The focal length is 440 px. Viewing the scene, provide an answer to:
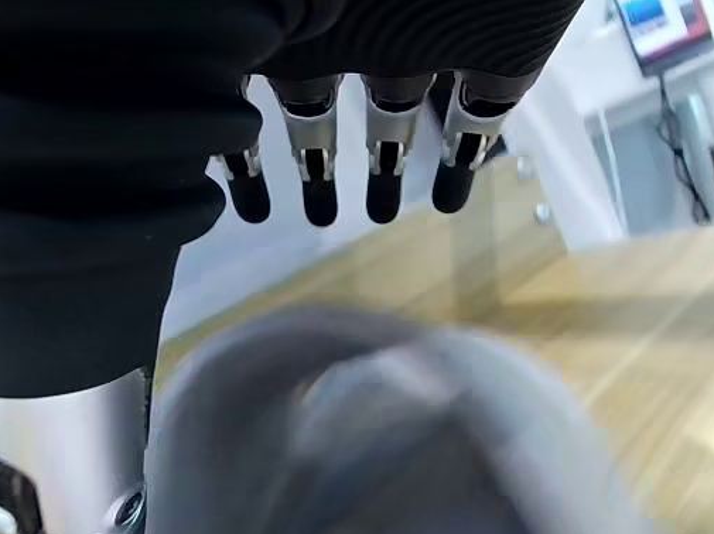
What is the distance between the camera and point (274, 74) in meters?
0.086

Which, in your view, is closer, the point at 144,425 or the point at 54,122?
the point at 54,122

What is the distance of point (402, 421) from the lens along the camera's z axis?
6.48 inches

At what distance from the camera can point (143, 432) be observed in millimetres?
80

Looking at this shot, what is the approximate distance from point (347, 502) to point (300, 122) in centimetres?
13.3

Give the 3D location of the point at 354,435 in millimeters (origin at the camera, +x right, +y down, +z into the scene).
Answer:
(-1, 63, 164)

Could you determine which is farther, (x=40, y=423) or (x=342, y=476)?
(x=342, y=476)

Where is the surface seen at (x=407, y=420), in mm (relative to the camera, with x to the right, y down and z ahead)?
(19, 58, 165)

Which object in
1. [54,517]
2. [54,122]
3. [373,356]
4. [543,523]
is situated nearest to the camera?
[54,122]

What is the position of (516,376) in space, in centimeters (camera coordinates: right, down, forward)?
(5.0, 3.4, 13.7)

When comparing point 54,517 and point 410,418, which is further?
point 410,418

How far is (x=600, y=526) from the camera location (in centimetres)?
10.0

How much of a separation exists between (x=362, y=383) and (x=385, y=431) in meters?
0.020

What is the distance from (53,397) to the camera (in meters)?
0.064

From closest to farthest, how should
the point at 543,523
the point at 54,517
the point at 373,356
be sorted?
1. the point at 54,517
2. the point at 543,523
3. the point at 373,356

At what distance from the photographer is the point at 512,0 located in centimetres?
7.0

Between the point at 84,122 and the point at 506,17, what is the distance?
63 millimetres

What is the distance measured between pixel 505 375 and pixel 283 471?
87 millimetres

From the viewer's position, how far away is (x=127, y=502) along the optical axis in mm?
80

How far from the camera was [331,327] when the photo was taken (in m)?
0.162

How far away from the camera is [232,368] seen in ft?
0.520

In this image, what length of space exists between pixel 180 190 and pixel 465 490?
0.450 feet

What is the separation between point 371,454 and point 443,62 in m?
0.133
